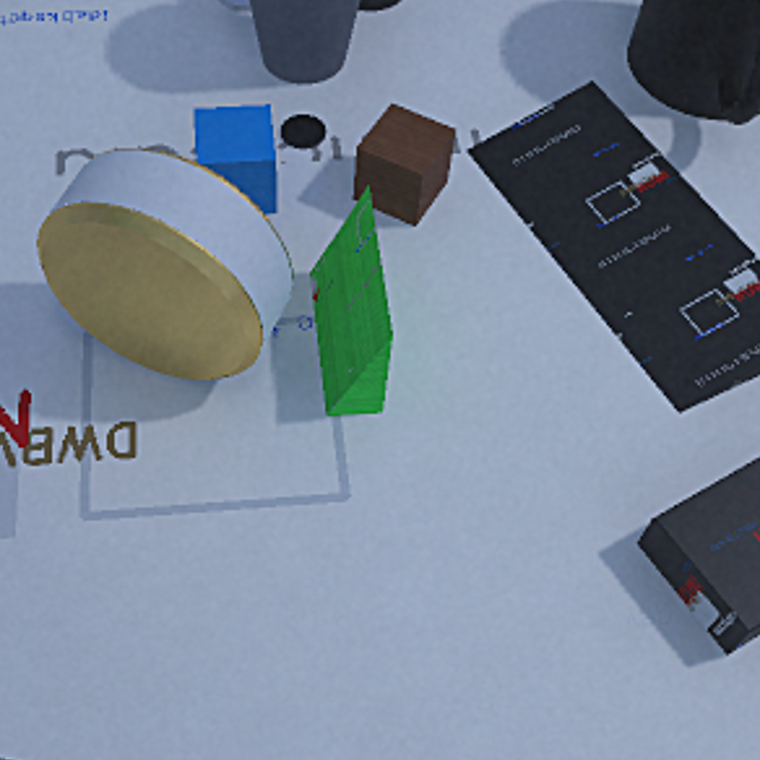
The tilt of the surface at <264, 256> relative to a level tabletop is 61°.
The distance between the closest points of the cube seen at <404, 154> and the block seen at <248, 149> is 3.2 centimeters.
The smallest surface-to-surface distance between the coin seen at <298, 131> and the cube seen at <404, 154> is 2.8 centimeters.
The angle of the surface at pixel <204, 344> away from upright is 0°.
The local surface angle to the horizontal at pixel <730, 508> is 0°.
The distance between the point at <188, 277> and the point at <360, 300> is 7.0 centimeters.
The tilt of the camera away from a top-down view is 35°.
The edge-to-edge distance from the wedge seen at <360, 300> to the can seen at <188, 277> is 2.2 centimeters.
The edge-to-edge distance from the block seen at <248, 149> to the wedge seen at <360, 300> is 3.4 centimeters.
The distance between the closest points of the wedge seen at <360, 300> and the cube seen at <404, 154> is 3.1 centimeters.
